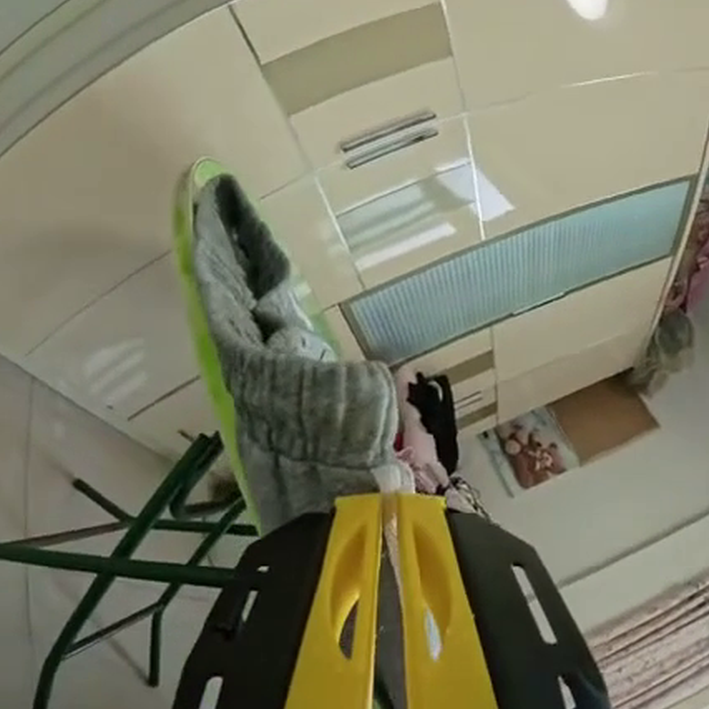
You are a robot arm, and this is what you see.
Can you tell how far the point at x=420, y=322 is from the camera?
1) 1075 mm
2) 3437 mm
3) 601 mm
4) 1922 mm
4)
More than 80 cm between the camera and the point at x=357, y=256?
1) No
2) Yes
2)
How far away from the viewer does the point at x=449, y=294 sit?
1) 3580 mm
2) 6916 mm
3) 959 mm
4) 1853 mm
4)
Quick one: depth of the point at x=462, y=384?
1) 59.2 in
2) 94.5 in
2)
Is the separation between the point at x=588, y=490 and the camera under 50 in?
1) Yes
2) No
2)
